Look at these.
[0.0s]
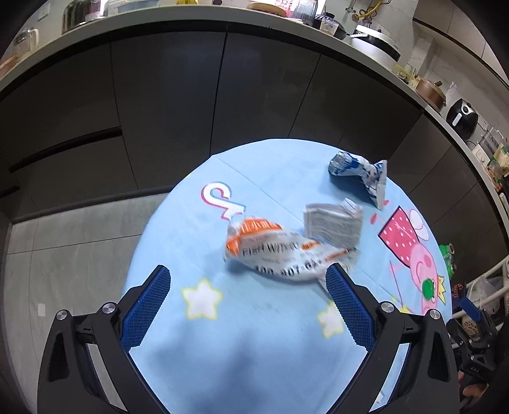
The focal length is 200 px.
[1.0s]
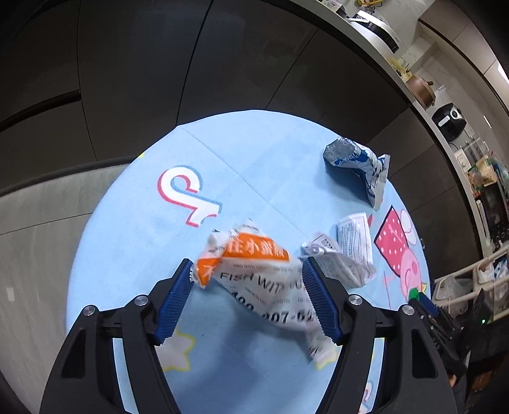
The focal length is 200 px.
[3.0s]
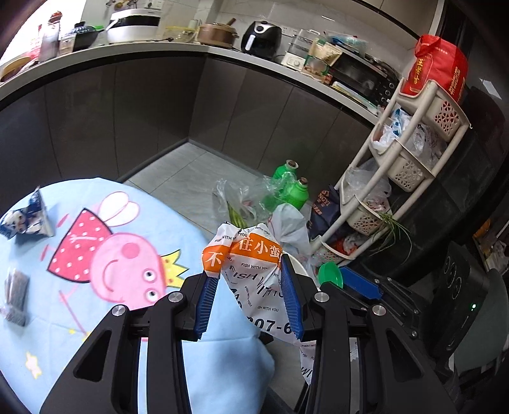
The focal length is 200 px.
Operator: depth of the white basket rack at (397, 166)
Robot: 54.0cm
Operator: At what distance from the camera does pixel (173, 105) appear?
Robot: 101.7cm
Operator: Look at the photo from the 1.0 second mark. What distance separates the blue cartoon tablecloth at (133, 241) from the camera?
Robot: 11.7cm
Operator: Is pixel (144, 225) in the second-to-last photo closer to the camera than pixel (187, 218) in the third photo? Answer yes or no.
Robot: yes
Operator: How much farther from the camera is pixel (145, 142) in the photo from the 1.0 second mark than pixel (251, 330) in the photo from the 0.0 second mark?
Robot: 48.3cm
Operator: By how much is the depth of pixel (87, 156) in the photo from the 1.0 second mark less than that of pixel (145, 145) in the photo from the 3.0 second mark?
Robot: 46.8cm
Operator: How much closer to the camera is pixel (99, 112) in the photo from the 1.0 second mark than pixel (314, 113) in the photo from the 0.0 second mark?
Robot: 30.8cm
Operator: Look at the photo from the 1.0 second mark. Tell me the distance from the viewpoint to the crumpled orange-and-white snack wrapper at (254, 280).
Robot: 10.9cm
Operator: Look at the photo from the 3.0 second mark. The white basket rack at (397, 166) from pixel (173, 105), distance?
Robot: 122.6cm
